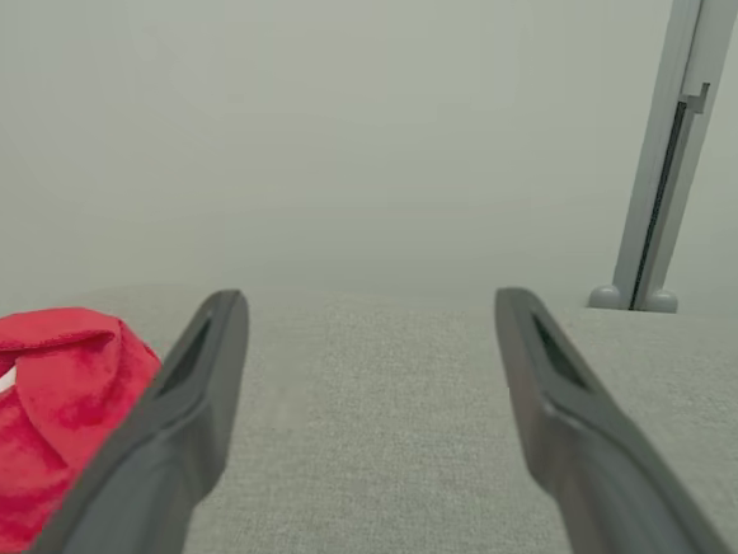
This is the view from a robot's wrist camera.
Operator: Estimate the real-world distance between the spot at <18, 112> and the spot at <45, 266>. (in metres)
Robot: 0.220 metres
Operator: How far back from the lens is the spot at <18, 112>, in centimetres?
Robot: 80.1 centimetres
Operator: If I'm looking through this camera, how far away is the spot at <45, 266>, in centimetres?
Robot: 90.0 centimetres
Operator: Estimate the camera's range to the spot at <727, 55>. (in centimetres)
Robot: 67.9 centimetres
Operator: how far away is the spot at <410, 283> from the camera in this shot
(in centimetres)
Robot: 84.5 centimetres
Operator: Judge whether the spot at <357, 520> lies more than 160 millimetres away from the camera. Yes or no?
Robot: yes
